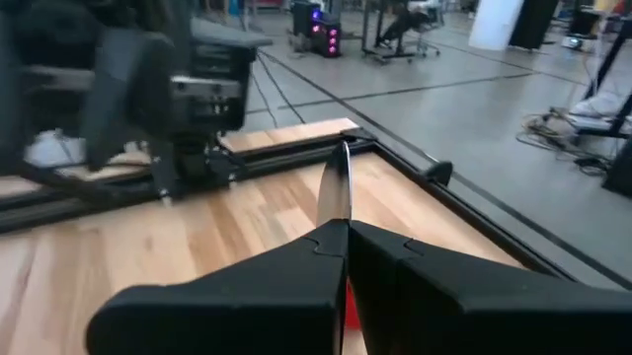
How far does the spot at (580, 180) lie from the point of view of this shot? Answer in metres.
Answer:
around 2.33 m
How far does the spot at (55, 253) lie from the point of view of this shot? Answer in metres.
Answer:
around 0.41 m
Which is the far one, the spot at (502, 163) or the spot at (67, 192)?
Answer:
the spot at (502, 163)
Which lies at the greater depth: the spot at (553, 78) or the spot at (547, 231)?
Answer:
the spot at (553, 78)
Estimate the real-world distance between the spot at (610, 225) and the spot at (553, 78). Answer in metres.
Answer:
around 3.30 m
